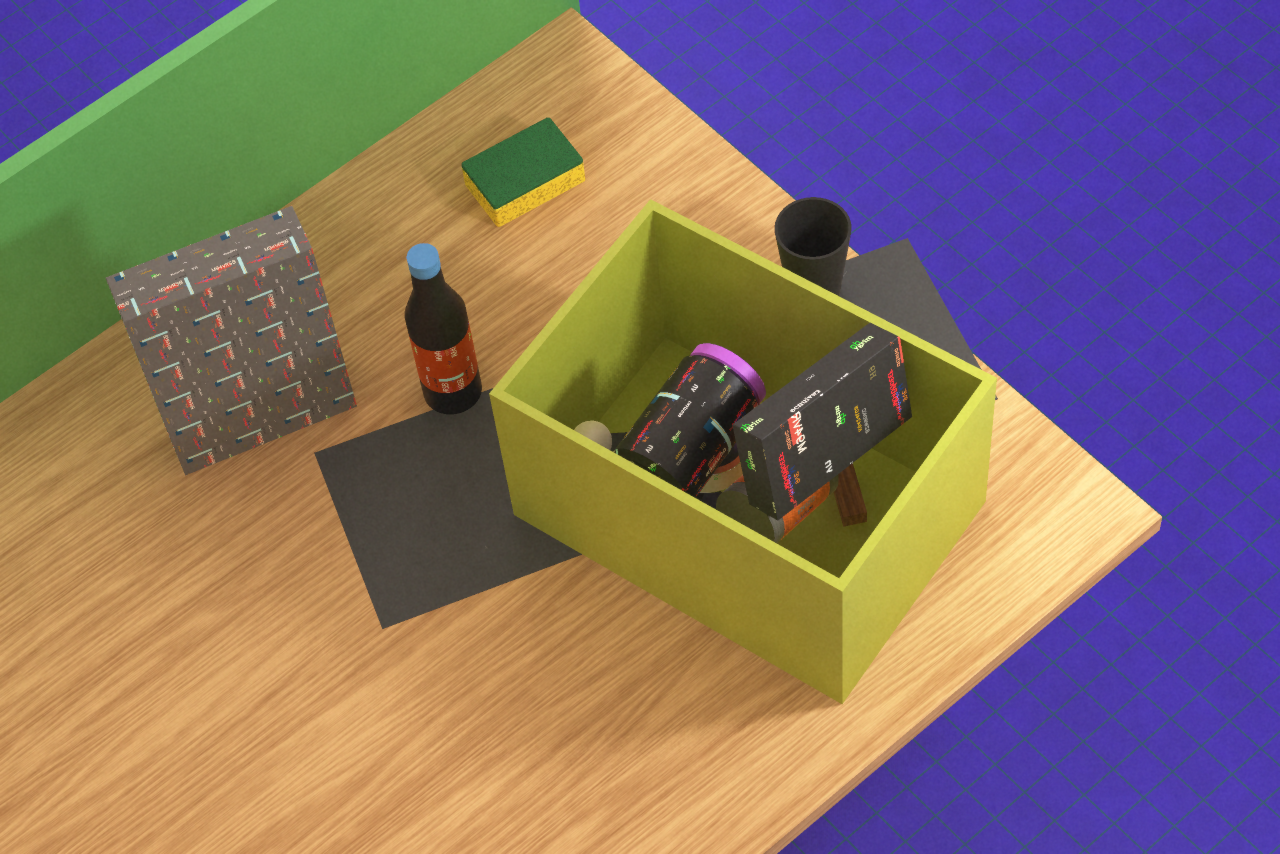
Taking depth into account, the surface at (x=89, y=89) and the block @ (x=850, y=498) are 5.3 feet apart.
Taking depth into account, the box @ (x=235, y=339) and the sponge @ (x=523, y=171) are 1.4 feet apart.
Taking depth into account, the jar @ (x=693, y=418) and the surface at (x=638, y=222) are 0.7 feet apart.
Taking depth into account, the surface at (x=171, y=417) and the surface at (x=749, y=619) are 2.0 feet apart.
Taking depth into account, the surface at (x=636, y=848) and the surface at (x=237, y=277) are 2.1 feet apart.
Looking through the camera, the box @ (x=235, y=339) is about 8.3 feet away.
